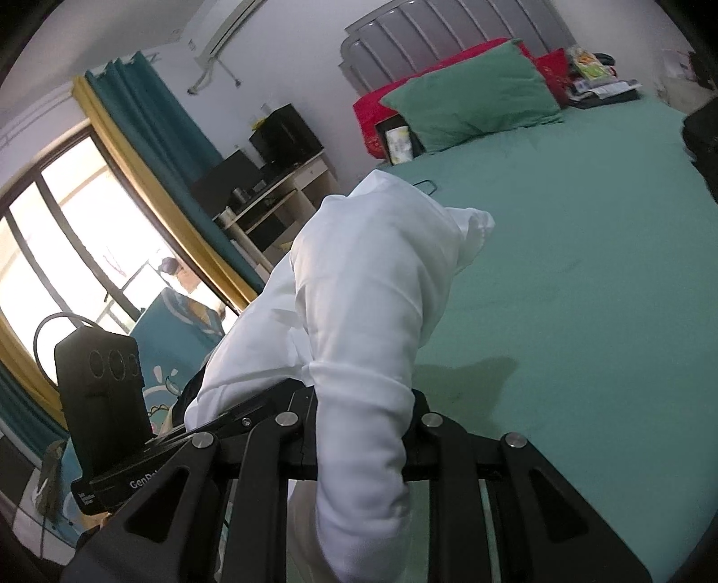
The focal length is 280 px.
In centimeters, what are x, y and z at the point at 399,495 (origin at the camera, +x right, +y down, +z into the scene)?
(1.3, 6.1, 6.8)

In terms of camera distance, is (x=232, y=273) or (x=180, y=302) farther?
(x=232, y=273)

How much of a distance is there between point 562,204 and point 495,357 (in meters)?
0.32

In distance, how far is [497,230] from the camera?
43.3 centimetres

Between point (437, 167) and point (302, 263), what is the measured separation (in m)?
0.91

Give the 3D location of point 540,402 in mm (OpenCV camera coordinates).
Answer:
(174, 100, 208)

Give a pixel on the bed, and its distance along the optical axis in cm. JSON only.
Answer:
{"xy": [583, 268], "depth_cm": 26.7}

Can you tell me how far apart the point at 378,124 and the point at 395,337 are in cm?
137.7

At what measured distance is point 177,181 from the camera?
125.5 cm

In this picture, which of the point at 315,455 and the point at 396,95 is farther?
the point at 396,95

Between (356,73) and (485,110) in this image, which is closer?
(485,110)

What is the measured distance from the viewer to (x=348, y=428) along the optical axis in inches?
2.97

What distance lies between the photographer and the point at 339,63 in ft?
4.33

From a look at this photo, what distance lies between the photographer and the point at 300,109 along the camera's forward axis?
65.17 inches

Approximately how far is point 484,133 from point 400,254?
1102 millimetres

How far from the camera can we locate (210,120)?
1.67 metres

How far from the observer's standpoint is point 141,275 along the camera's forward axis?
234.9 centimetres

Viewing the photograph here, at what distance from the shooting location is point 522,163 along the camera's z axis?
0.55 m
